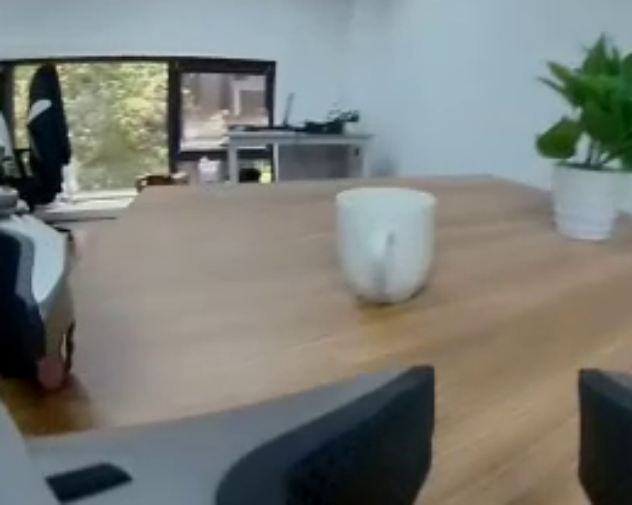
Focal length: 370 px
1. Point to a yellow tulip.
not in frame
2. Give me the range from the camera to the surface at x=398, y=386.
approximately 10 centimeters
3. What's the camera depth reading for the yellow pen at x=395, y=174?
yellow pen not found
